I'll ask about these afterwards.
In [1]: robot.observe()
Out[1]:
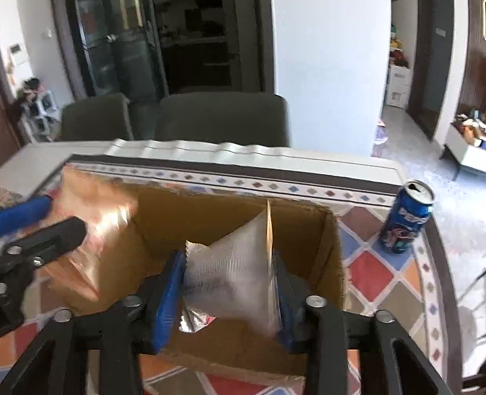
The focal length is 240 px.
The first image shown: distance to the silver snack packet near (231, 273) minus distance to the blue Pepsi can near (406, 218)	-18.5 cm.
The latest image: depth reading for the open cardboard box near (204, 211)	23.6 cm.
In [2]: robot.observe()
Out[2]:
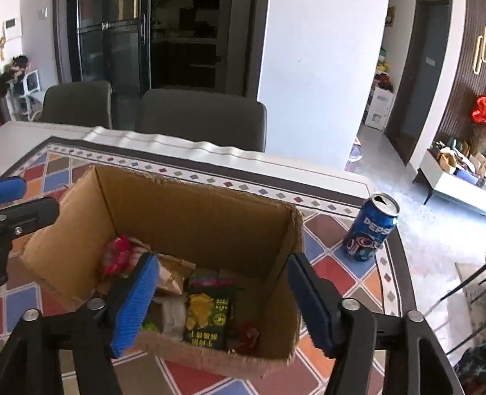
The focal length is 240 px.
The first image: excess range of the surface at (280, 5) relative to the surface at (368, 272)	55.0 cm.
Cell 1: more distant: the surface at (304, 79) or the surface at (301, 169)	The surface at (304, 79).
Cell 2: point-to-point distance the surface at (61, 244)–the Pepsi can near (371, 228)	39.3 cm.
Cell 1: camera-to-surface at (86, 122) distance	74.5 cm.
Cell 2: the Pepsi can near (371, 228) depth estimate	31.9 cm.
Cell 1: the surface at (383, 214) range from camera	39.2 cm.
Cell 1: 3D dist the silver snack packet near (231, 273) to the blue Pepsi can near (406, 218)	29.8 cm.
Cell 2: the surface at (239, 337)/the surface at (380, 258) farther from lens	The surface at (380, 258).
